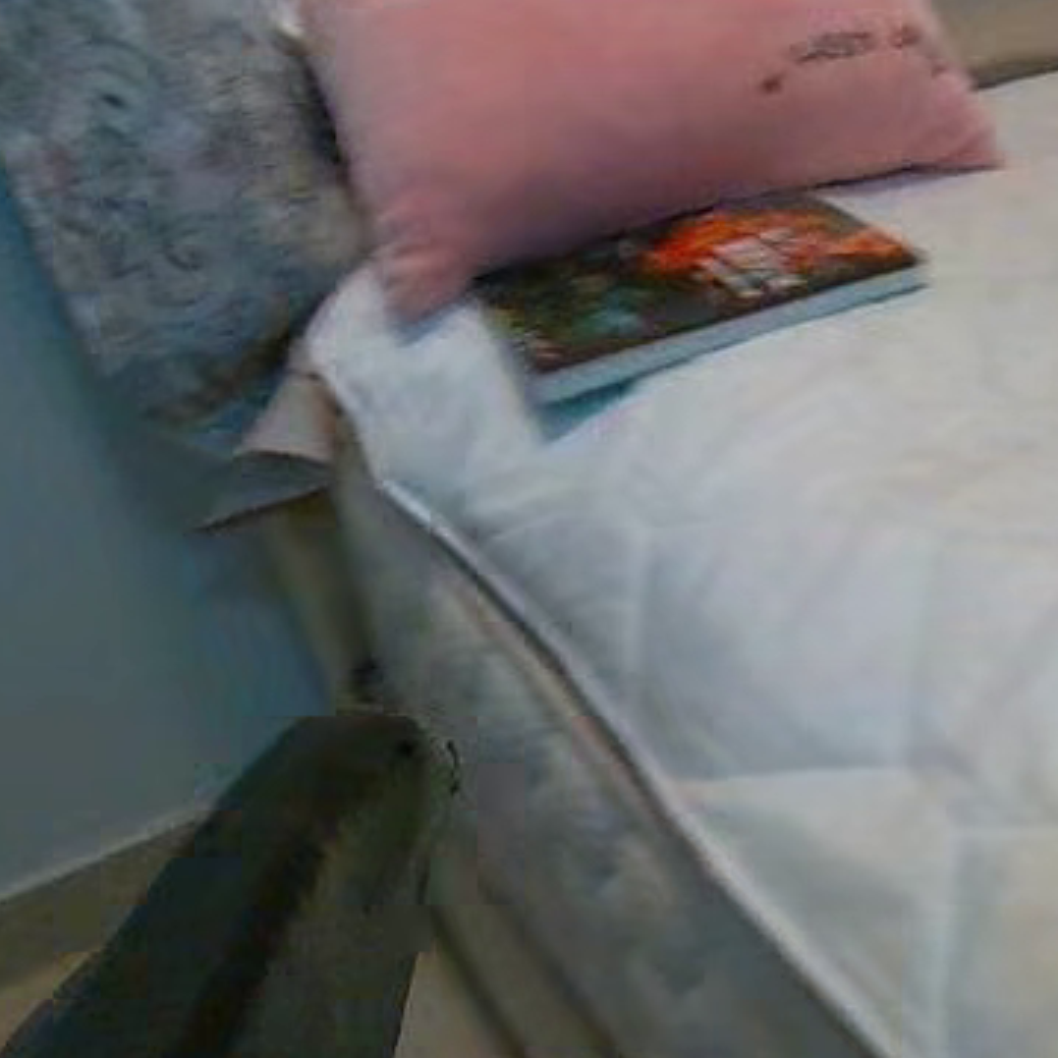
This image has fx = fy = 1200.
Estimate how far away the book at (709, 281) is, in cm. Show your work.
Physical size ≈ 19.8 cm
Edge pixels: (511, 341), (883, 230)
Size in pixels = √((883 - 511)² + (341 - 230)²) = 388 px
Distance = focal length · physical size / size in pixels = 1200 · 19.8 / 388 = 61.2 cm
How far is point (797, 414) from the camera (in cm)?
50.4
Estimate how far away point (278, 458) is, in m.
0.745
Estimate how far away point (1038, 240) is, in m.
0.625
